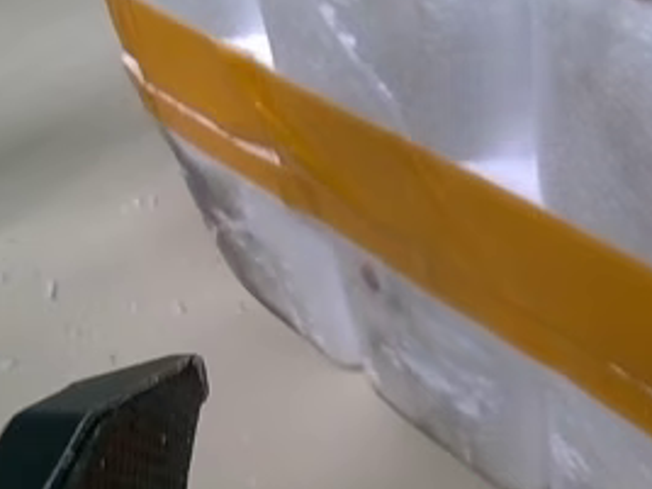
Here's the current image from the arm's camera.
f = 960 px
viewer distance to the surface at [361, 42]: 0.202m
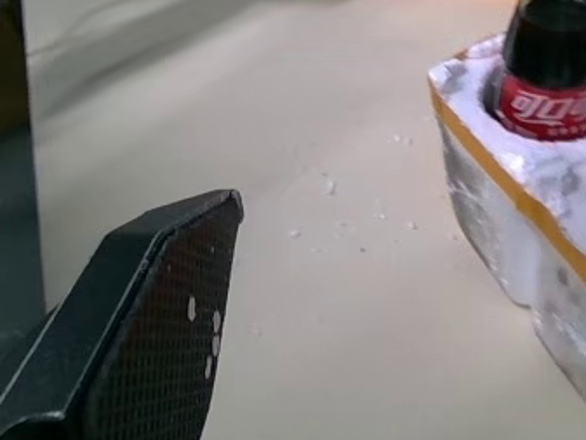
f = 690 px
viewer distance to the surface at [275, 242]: 0.400m
